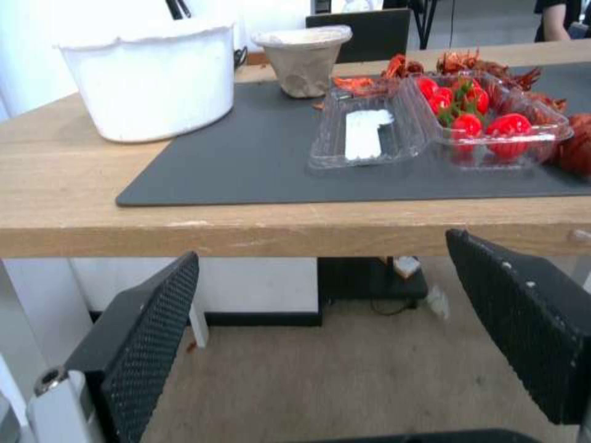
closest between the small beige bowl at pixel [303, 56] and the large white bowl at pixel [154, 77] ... the large white bowl
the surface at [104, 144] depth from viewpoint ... 37.8 cm
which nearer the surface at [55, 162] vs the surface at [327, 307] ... the surface at [55, 162]
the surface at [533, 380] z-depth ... 7.7 cm
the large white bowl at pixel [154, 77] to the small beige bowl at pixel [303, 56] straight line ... 18.8 cm
